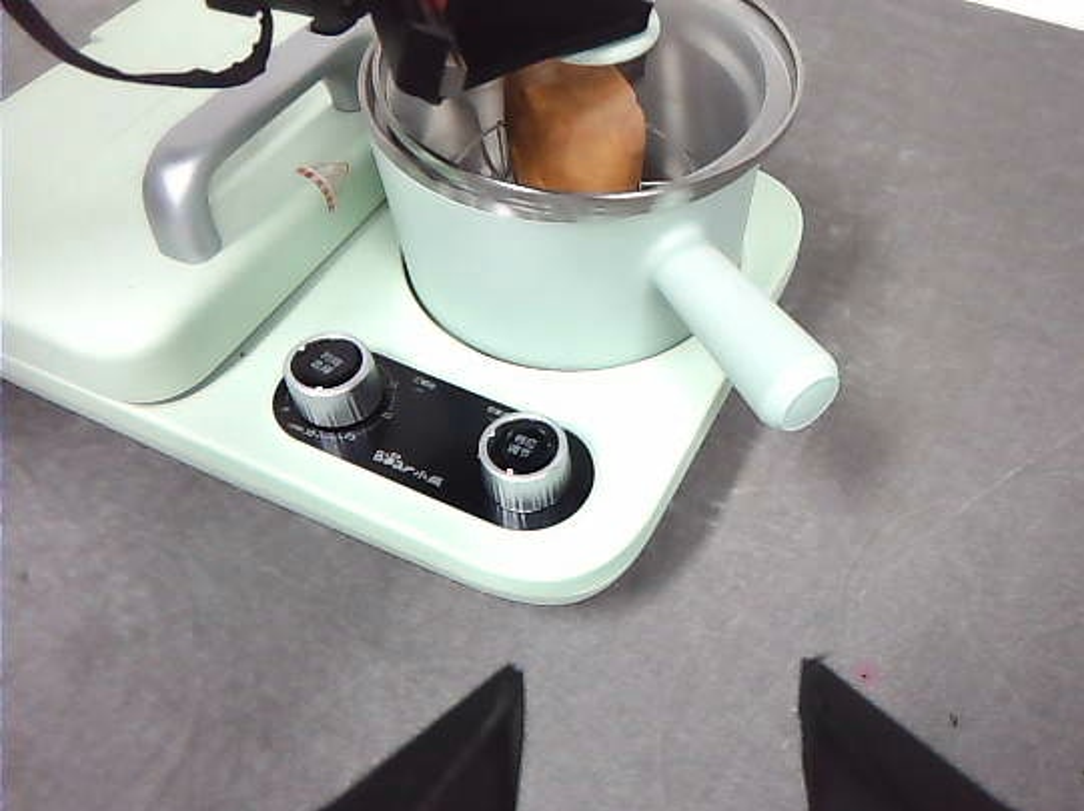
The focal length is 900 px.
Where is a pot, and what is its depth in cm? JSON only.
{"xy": [564, 281], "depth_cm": 33.2}
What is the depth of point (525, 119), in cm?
34.7
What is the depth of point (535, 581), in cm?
32.4
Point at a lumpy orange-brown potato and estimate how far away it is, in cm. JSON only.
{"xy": [576, 121], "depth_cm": 34.1}
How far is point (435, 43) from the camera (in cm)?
29.3
